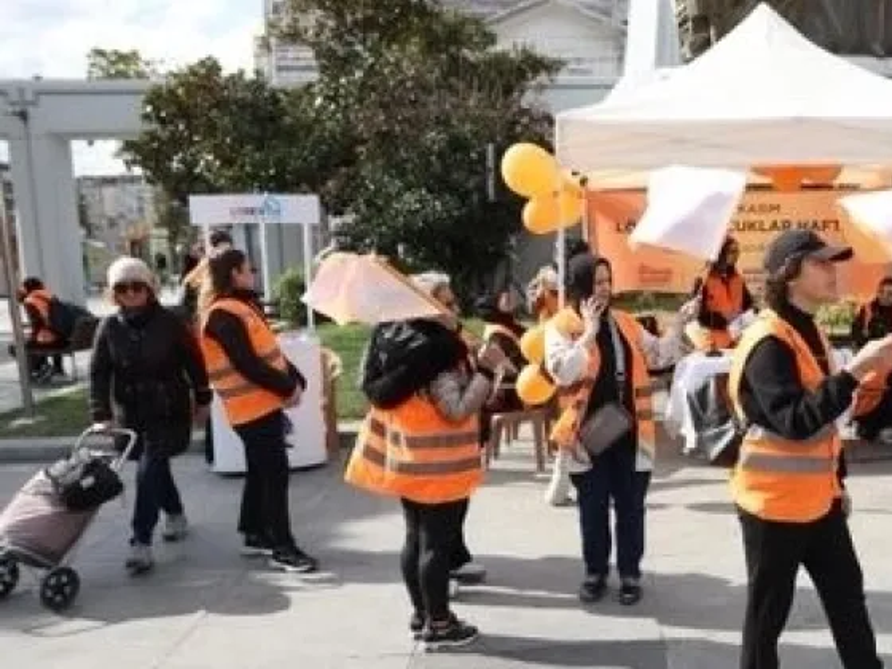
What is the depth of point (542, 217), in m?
8.672
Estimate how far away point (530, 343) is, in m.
6.520
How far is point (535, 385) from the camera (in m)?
6.383
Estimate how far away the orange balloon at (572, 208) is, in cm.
873.4
